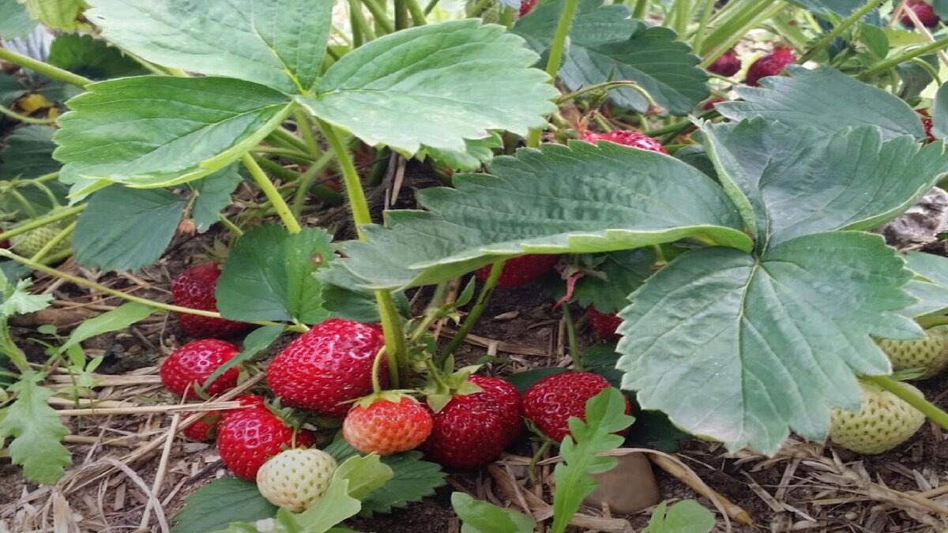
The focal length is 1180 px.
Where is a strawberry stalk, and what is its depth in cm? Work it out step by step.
Pixel: (361, 221)
Endpoints: (331, 124), (404, 378)
Span in the image = sqrt((404 - 331)**2 + (378 - 124)**2) = 264 px
Real span ~ 7.5 cm
Distance from the camera = focal length * real span / span in the image = 1180 * 7.5 / 264 = 33.5 cm
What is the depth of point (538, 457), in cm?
36.8
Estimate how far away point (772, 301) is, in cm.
30.3
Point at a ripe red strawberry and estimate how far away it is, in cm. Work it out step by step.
Pixel: (328, 367)
Endpoints: (273, 392), (384, 340)
Span in the image = sqrt((384 - 273)**2 + (392 - 340)**2) = 123 px
Real span ~ 3.7 cm
Distance from the camera = focal length * real span / span in the image = 1180 * 3.7 / 123 = 35.5 cm
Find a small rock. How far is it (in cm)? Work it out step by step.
Pixel: (626, 486)
Endpoints: (587, 504), (652, 473)
Span in the image = sqrt((652 - 587)**2 + (504 - 473)**2) = 72 px
Real span ~ 2.2 cm
Distance from the camera = focal length * real span / span in the image = 1180 * 2.2 / 72 = 36.1 cm
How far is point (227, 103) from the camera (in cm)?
31.4
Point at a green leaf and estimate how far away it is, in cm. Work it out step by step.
Pixel: (546, 212)
Endpoints: (344, 246), (716, 187)
Span in the image = sqrt((716 - 344)**2 + (246 - 187)**2) = 377 px
Real span ~ 10.1 cm
Distance from the camera = focal length * real span / span in the image = 1180 * 10.1 / 377 = 31.6 cm
